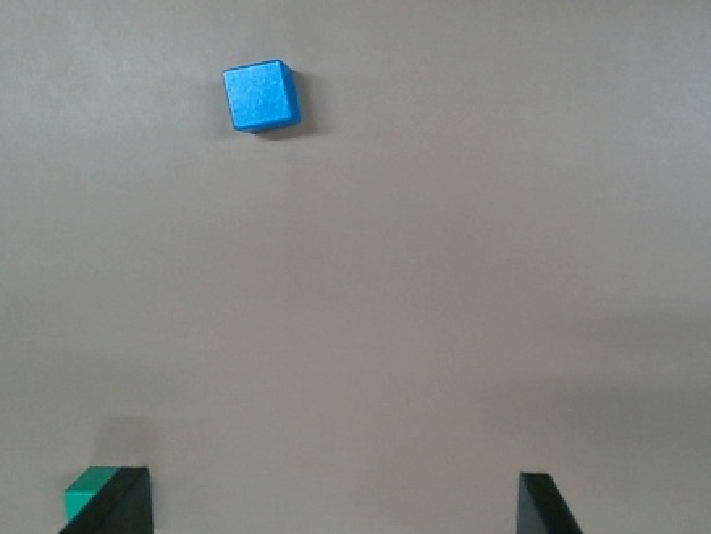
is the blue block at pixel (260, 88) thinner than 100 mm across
yes
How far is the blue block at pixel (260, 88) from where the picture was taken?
506 mm
